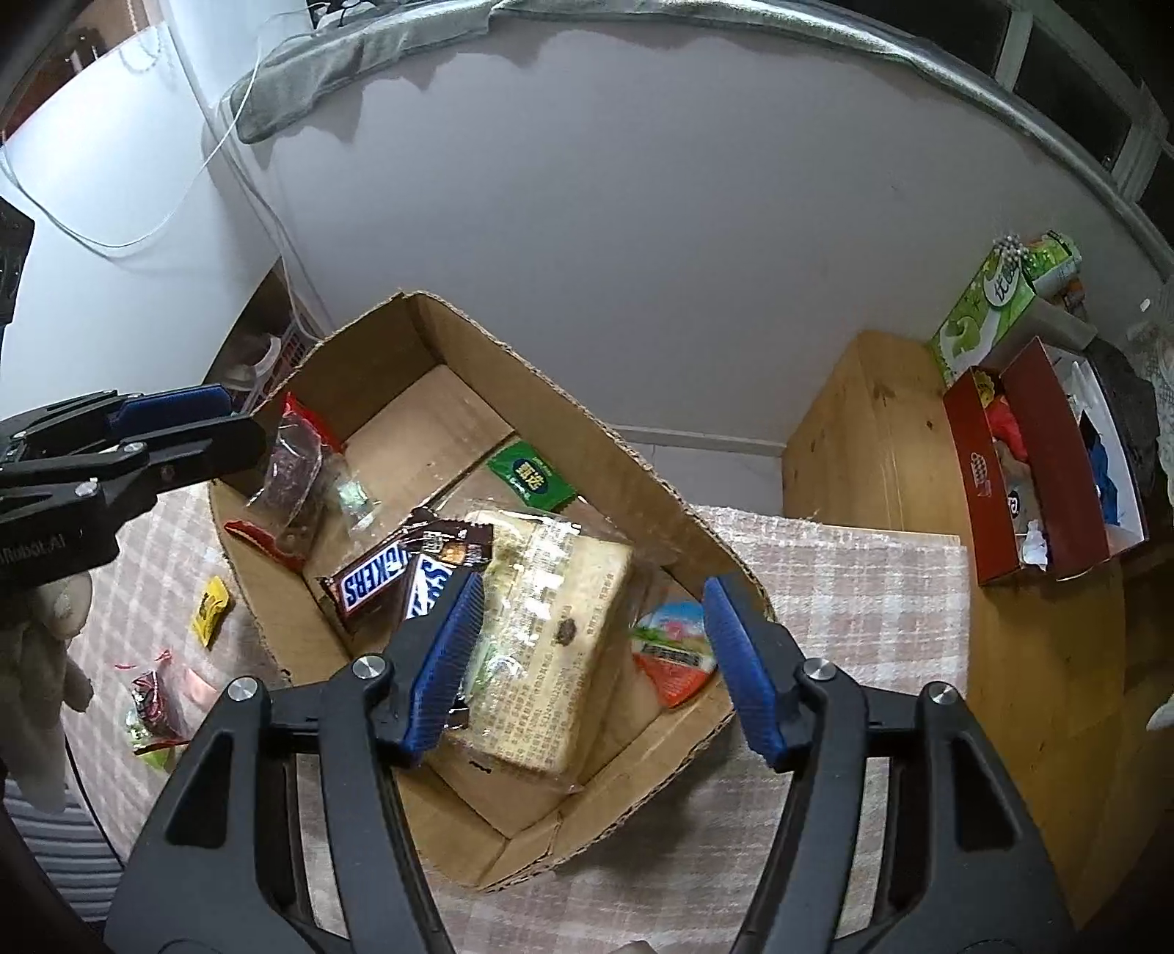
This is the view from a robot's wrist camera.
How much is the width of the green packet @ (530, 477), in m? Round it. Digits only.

0.02

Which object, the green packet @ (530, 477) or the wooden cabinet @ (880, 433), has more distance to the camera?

wooden cabinet

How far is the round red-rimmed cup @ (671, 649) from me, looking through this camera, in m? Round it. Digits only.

0.18

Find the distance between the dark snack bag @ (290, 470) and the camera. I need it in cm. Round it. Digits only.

20

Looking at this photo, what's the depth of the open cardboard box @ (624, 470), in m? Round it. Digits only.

0.19

